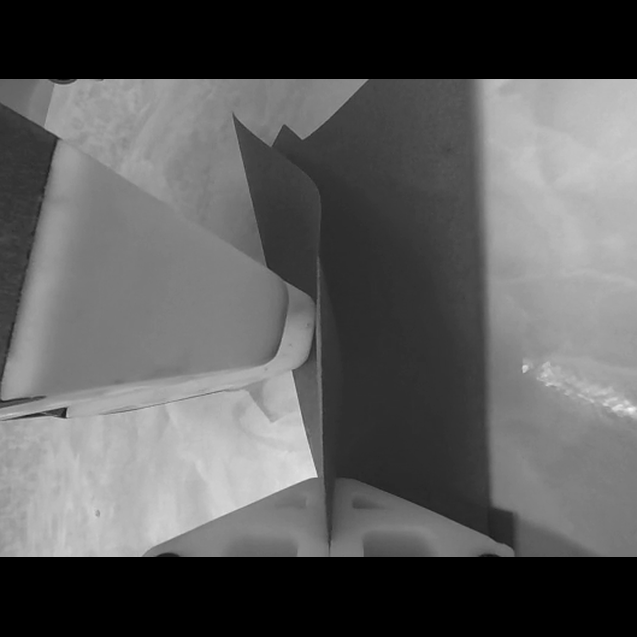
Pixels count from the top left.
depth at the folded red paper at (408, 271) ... 101 mm.
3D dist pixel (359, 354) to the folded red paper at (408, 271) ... 22 mm.
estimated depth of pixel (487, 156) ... 94 mm.
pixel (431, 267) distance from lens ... 97 mm.
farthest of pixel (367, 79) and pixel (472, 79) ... Pixel (367, 79).
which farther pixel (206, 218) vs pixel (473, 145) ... Pixel (206, 218).
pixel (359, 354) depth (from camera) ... 107 mm.
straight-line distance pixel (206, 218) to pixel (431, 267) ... 109 mm.
